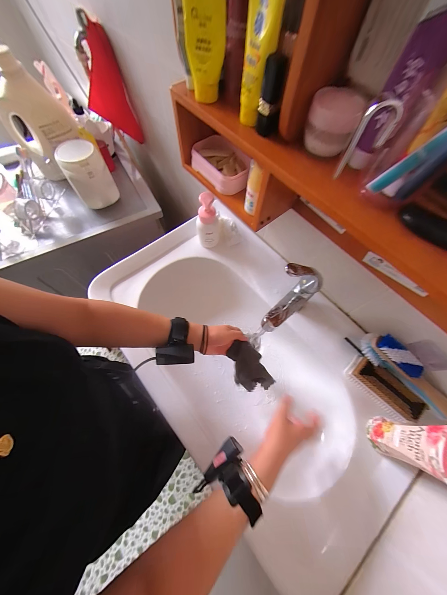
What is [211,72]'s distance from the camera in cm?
32.9

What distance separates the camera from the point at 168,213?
1.107 m

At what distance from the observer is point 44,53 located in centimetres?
92.8

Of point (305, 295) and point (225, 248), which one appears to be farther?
point (225, 248)

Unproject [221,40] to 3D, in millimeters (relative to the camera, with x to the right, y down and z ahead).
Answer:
(-3, -368, 301)

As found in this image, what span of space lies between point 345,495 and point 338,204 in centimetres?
51.5

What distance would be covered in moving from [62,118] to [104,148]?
125mm

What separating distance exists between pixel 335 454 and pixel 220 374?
1.026 feet

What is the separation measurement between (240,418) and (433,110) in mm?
608

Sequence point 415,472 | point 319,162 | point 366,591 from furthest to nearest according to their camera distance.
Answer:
point 415,472 → point 366,591 → point 319,162

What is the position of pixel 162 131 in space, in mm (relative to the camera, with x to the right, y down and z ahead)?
(-205, -555, 703)

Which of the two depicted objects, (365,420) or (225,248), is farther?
(225,248)

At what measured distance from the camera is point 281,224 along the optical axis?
57.5 cm

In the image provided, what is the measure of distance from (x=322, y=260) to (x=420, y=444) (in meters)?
0.361

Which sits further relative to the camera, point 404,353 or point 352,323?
point 352,323

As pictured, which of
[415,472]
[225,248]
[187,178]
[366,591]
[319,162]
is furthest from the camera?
[187,178]

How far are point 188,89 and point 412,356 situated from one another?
0.653 meters

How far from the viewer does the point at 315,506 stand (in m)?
0.399

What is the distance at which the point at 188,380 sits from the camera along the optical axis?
1.776 ft

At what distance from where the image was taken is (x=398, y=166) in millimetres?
229

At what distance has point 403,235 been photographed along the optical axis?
246mm

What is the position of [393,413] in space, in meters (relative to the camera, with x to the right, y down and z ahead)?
(0.359, 0.245, 0.444)

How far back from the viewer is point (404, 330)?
1.392 feet
